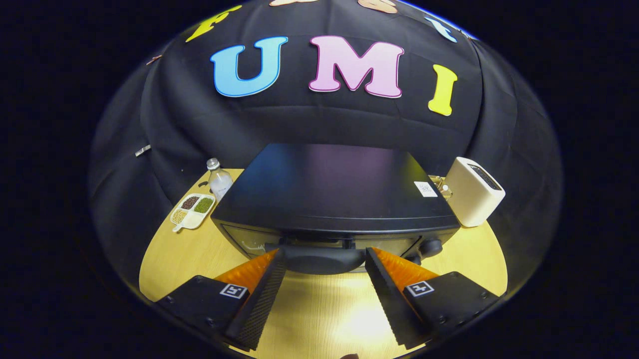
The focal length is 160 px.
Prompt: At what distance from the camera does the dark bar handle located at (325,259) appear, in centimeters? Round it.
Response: 14 centimeters, roughly.

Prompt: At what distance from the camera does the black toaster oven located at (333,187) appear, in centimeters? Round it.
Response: It's roughly 21 centimeters from the lens.

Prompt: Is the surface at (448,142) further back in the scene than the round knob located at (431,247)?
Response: Yes.

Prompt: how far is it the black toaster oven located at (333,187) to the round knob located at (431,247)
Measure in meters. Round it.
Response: My estimate is 0.16 meters.

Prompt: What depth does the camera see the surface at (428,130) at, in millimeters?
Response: Approximately 585 millimeters.

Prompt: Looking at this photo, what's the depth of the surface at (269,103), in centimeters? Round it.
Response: Roughly 52 centimeters.

